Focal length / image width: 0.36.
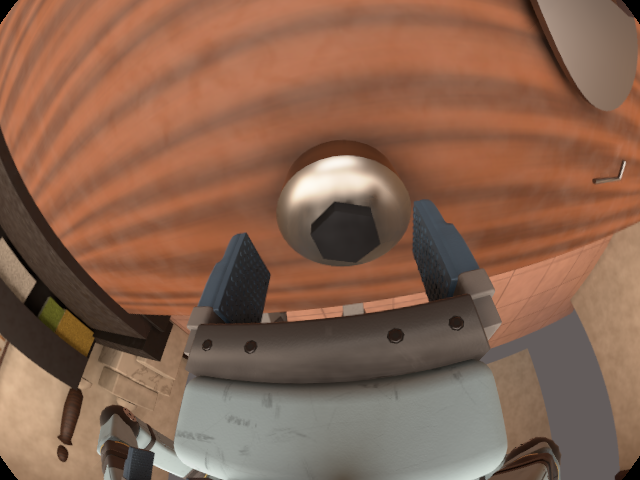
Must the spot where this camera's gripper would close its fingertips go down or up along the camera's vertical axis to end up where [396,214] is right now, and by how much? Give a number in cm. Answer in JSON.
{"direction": "up", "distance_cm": 1.9}

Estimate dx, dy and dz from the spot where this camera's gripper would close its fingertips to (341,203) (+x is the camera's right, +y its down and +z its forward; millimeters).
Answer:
(6, -24, 15)

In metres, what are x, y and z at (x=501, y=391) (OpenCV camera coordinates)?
(3.513, 2.932, 2.836)

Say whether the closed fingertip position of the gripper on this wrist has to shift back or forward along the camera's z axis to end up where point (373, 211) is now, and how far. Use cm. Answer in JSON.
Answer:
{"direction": "forward", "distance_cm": 2.0}

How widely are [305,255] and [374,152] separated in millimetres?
94

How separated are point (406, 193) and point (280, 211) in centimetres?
8.8

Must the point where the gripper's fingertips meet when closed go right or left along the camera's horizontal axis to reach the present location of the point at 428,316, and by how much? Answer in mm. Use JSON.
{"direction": "right", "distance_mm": 23}

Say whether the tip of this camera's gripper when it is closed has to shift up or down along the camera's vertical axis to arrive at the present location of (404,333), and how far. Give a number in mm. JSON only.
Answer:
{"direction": "down", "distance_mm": 24}

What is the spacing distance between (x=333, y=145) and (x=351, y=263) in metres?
0.092

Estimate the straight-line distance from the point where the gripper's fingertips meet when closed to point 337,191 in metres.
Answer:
0.033

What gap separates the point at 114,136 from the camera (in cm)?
14.5

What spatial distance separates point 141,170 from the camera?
0.173m

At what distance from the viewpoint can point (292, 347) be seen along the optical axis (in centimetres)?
6.2

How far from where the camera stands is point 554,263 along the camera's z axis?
1.397m

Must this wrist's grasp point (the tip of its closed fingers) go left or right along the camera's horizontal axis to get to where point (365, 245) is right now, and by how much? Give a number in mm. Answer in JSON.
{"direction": "right", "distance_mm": 23}

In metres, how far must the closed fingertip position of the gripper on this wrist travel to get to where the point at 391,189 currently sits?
0.052

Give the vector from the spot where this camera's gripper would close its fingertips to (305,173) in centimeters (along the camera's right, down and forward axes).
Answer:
(-1.7, -4.3, 1.0)

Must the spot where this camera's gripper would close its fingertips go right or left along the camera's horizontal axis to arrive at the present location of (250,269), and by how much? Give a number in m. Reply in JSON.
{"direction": "left", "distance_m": 0.046}

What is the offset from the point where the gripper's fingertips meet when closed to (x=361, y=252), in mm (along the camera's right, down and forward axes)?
(21, 7, 27)

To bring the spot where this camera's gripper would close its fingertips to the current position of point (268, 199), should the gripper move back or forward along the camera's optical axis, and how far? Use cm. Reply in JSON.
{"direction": "forward", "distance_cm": 6.6}
